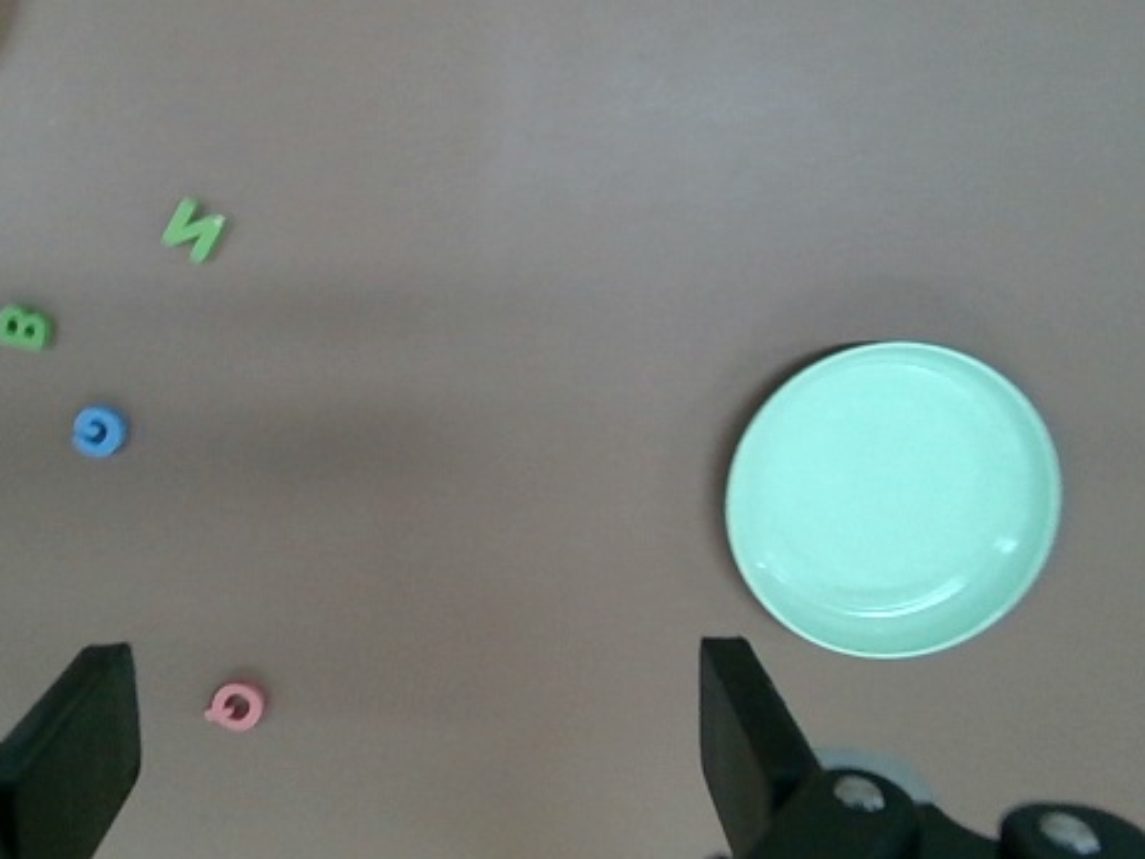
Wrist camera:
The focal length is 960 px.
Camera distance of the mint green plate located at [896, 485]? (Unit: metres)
0.590m

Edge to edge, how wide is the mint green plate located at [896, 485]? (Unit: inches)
7.9in

